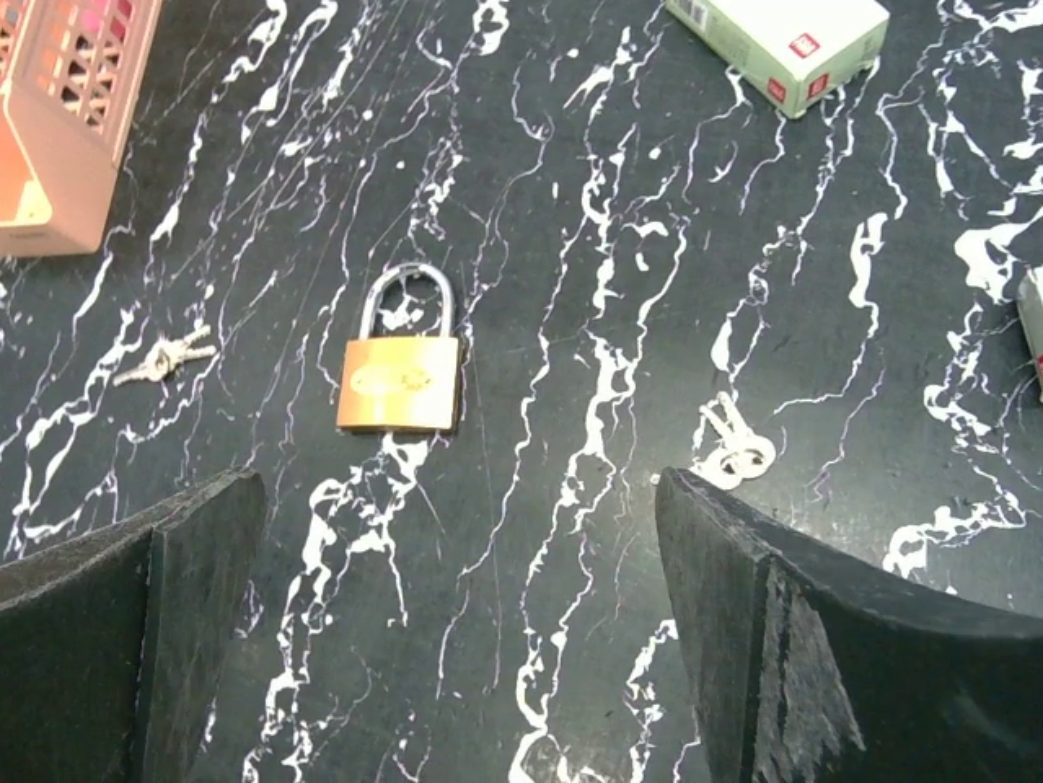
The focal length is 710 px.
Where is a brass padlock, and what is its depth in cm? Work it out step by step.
Position in the image: (401, 371)
Edge pixels: (349, 344), (460, 349)
Apparent size = √((460 - 349)² + (349 - 344)²) = 111 px
True size ≈ 6.5 cm
Distance = focal length × true size / apparent size = 710 × 6.5 / 111 = 41.6 cm
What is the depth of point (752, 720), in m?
0.095
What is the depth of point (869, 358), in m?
0.341
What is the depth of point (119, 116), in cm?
50.6
